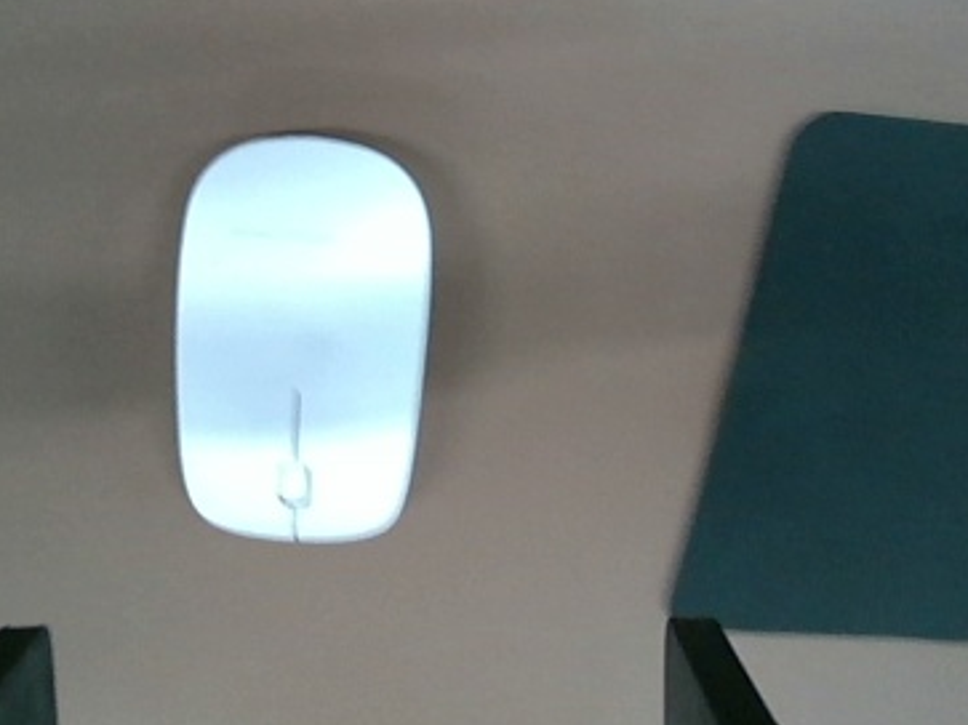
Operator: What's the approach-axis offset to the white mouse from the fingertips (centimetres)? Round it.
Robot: ~9cm
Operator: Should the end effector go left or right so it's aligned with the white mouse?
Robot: left
